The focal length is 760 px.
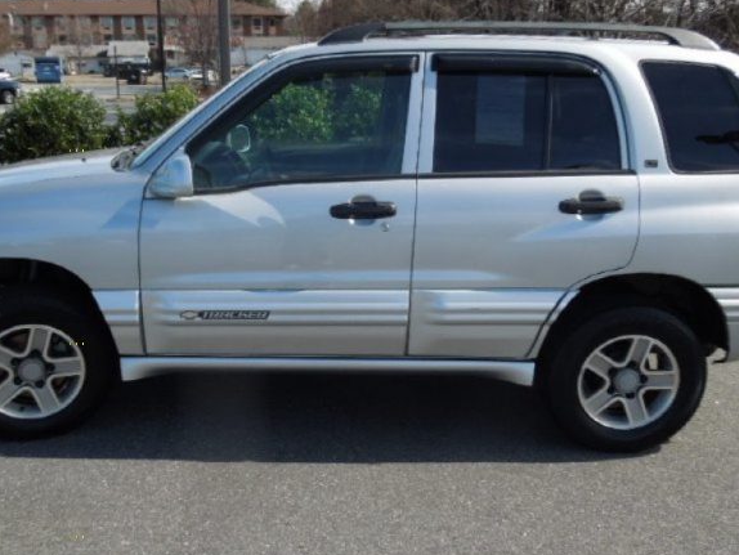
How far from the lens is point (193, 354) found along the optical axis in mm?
3678

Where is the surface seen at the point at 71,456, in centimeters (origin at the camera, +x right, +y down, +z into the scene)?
(-144, 87, 360)

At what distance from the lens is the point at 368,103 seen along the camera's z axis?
12.3ft

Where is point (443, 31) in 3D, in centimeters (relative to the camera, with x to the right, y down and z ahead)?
(38, -128, 399)

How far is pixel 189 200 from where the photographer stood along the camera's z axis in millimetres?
3515

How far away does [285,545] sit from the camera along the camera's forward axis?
2.98 m

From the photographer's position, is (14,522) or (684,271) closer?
(14,522)

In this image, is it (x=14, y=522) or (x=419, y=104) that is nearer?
(x=14, y=522)

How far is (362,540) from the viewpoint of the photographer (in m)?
3.03

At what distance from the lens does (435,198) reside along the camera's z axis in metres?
3.54

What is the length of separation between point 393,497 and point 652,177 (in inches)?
74.7

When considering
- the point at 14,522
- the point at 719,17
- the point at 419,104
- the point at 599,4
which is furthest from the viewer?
the point at 719,17

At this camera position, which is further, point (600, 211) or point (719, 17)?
point (719, 17)

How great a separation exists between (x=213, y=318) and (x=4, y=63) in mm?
77672

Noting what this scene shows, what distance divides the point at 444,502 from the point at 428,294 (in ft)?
3.10

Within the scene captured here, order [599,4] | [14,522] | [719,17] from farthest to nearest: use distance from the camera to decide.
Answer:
[719,17], [599,4], [14,522]

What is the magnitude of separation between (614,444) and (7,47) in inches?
3305

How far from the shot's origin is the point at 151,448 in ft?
12.2

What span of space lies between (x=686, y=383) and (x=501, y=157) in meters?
1.42

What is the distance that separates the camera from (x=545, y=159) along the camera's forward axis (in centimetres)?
365

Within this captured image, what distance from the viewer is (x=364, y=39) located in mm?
3763

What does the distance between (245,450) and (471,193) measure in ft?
5.44

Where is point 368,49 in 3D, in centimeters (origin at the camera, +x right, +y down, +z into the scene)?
(-1, -110, 368)
